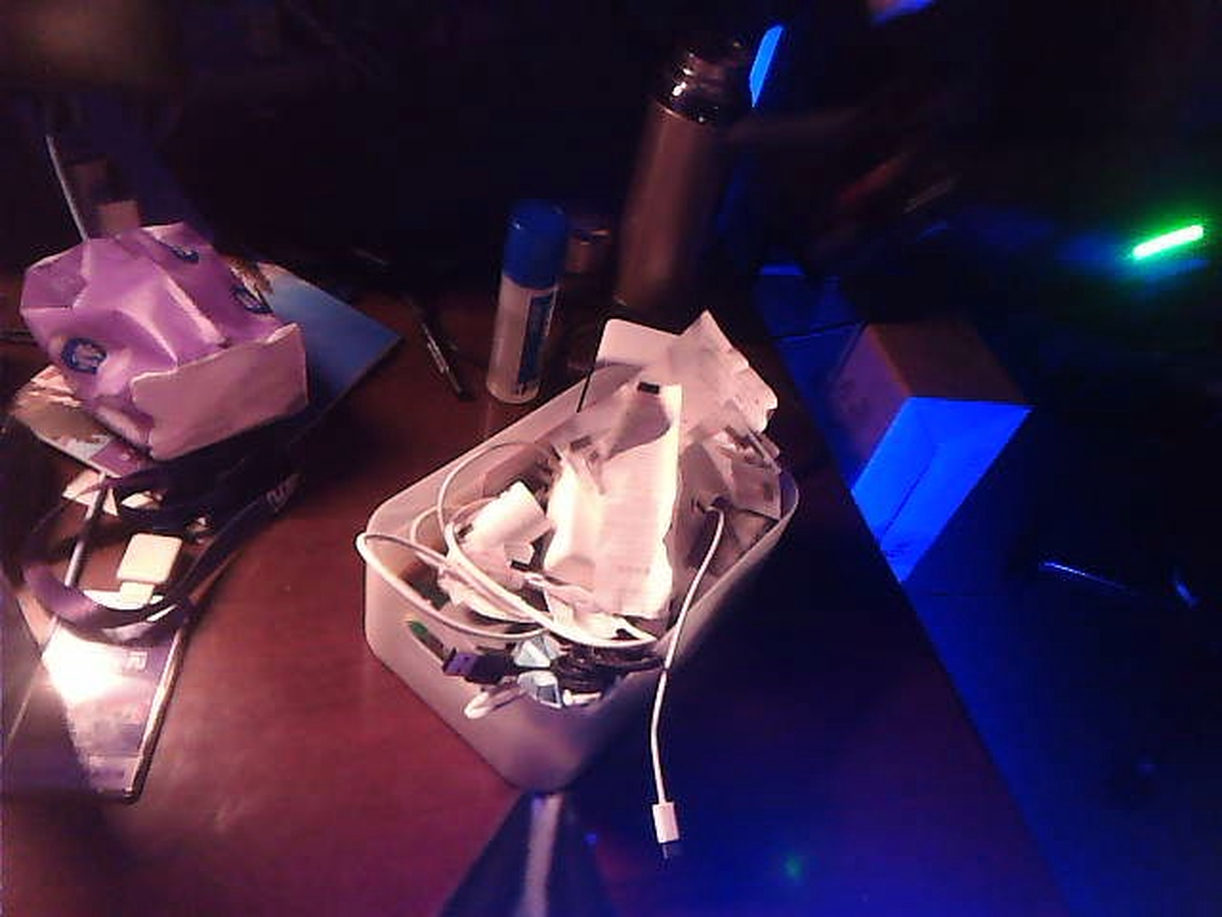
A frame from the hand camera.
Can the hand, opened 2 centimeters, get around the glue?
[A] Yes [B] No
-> [B]
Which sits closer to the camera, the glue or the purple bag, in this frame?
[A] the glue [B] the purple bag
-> [B]
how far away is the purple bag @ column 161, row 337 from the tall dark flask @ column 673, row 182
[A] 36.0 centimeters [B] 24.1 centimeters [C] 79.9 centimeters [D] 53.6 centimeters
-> [A]
